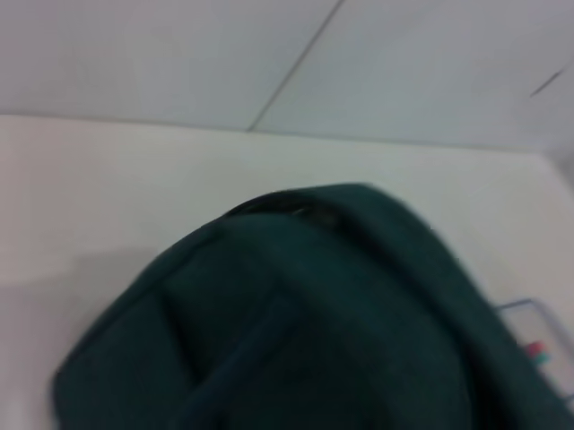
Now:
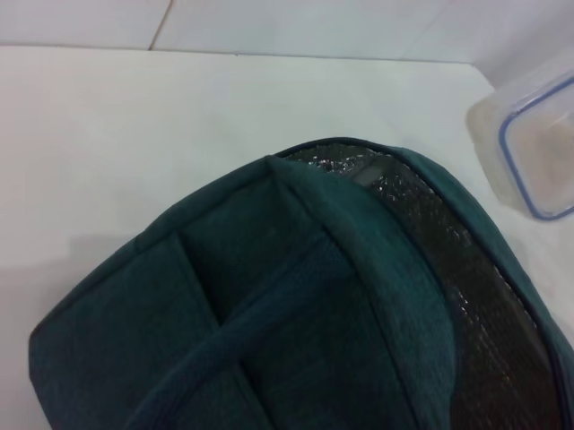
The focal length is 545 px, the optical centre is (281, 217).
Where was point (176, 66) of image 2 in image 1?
[271, 147]
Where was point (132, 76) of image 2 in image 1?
[233, 155]
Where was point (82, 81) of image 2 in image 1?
[192, 158]
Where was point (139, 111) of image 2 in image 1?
[238, 188]
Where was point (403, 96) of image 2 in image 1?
[476, 183]
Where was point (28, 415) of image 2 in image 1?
out of view
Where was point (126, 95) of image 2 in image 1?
[228, 172]
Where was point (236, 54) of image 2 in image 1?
[324, 136]
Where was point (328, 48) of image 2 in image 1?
[408, 135]
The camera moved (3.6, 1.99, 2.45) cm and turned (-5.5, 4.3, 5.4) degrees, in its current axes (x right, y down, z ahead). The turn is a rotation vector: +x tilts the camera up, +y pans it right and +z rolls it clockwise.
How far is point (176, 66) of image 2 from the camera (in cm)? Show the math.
In image 1: (271, 147)
Lens distortion: small
Without the rotation = (271, 147) rotated by (5.5, -4.3, -5.4) degrees = (220, 96)
Parallax in x = 220 - 176 = 44 px
Pixels from centre = 220 - 281 = -61 px
Depth = (focal length · move right - pixels from centre · move ahead) / parallax = (545 · 3.6 - (-61) · 2.45) / 44 = (1962 - (-149.45)) / 44 = 2111.45 / 44 = 48.0 cm
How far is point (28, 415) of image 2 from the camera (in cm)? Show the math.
In image 1: out of view, so can't triangulate
Depth ≈ 27.4 cm
